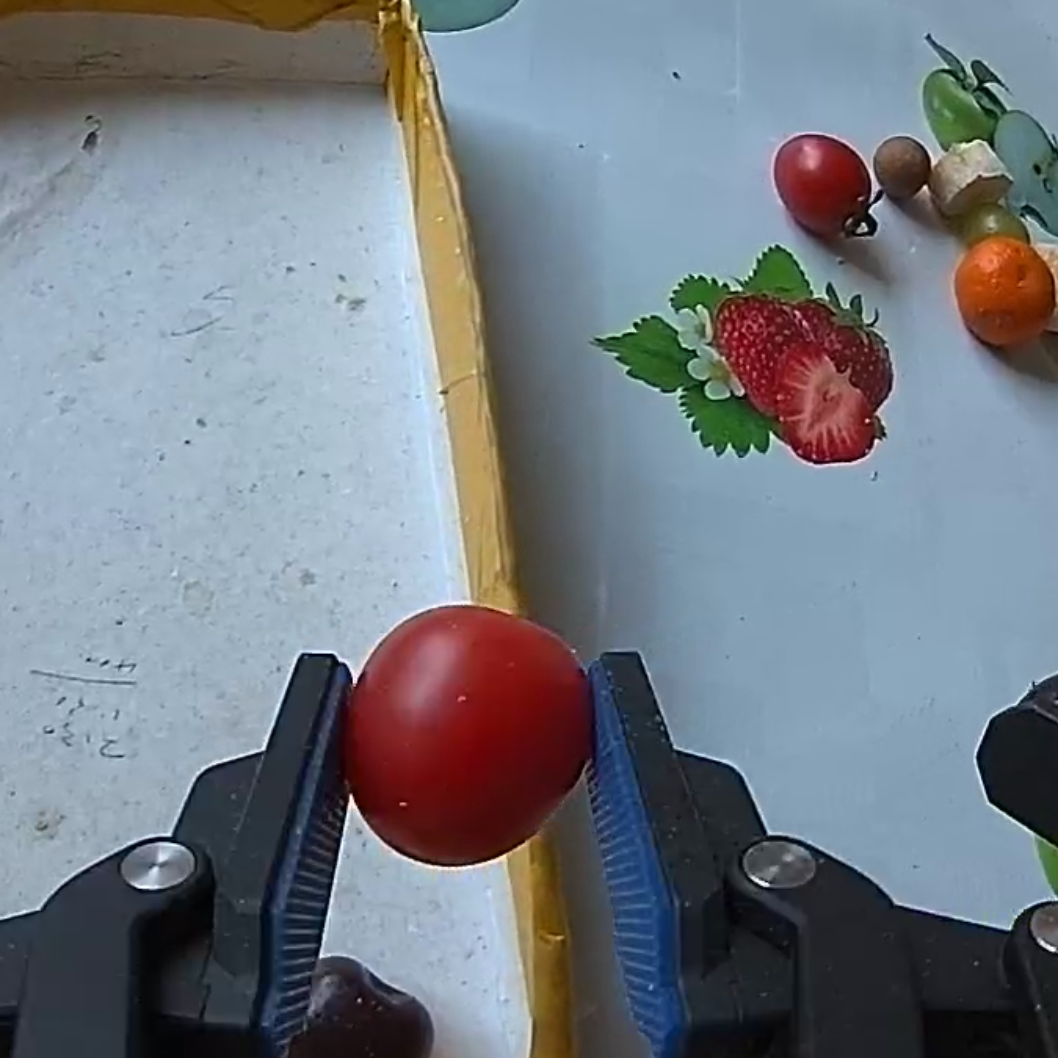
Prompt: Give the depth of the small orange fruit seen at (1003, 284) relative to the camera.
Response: Depth: 27.4 centimetres.

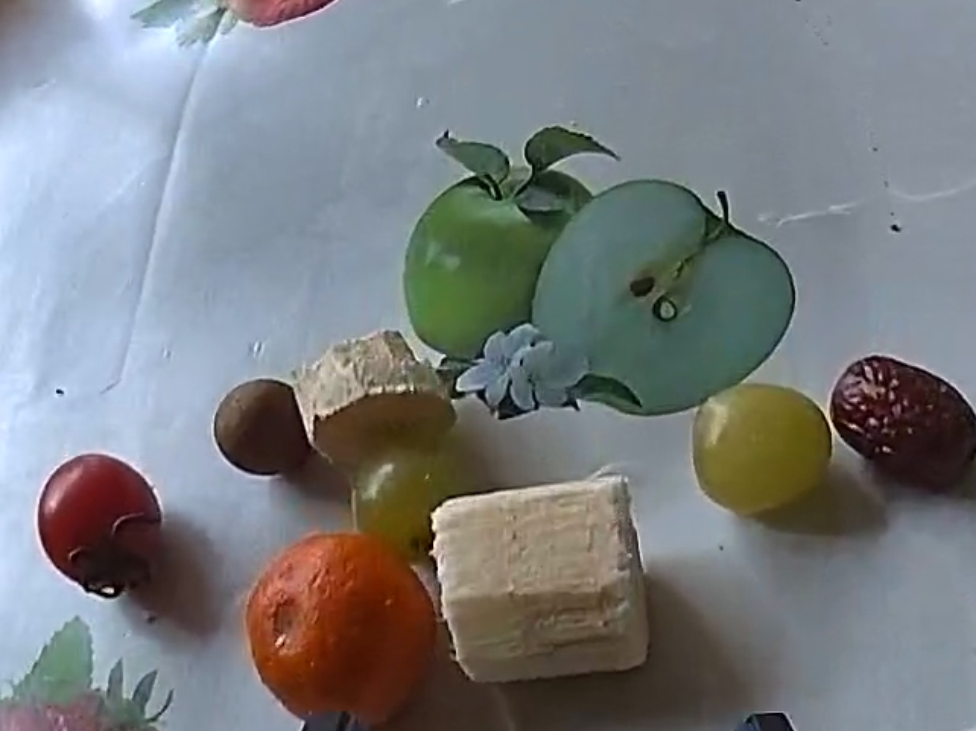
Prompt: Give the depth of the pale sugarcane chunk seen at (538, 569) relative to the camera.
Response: Depth: 15.2 centimetres.

